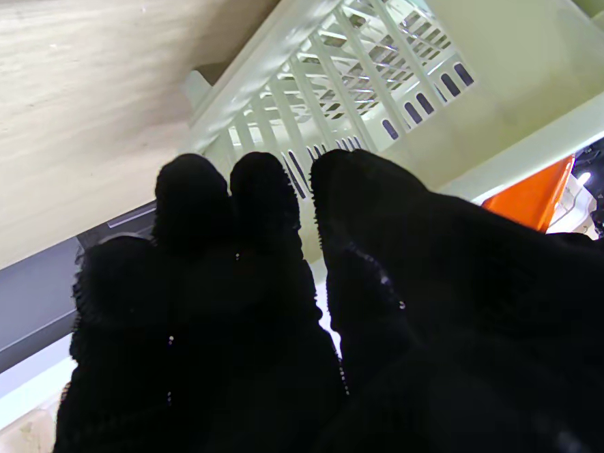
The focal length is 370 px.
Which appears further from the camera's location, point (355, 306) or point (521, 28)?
point (521, 28)

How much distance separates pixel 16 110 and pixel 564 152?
0.298 meters

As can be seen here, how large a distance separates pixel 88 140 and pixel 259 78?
0.536 ft

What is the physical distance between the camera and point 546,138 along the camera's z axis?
0.144m

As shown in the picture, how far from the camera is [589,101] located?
0.136m

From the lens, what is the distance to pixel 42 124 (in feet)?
0.829

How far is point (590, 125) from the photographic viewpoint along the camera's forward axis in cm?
13.7

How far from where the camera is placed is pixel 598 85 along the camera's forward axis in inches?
5.59

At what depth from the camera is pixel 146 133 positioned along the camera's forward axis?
347 mm

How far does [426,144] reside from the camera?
18.5 centimetres

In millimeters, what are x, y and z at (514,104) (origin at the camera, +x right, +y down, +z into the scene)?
(88, -51, 158)

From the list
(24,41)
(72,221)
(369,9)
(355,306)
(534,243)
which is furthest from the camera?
(72,221)

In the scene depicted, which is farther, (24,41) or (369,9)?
(369,9)

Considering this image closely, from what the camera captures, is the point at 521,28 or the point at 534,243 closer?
the point at 534,243

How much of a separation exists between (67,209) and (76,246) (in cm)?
13.3

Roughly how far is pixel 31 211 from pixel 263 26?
0.290 meters

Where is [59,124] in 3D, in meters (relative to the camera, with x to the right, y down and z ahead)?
(-0.180, -0.076, 0.264)

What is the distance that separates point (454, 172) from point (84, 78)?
235 millimetres

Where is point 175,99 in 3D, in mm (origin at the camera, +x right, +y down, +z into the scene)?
(-113, -114, 324)

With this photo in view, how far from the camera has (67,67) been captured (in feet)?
0.722

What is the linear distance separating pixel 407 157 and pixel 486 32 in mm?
63

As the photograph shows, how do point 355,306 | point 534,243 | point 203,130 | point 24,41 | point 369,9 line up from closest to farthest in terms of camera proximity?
1. point 534,243
2. point 355,306
3. point 24,41
4. point 369,9
5. point 203,130

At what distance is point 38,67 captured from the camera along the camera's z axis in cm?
20.7
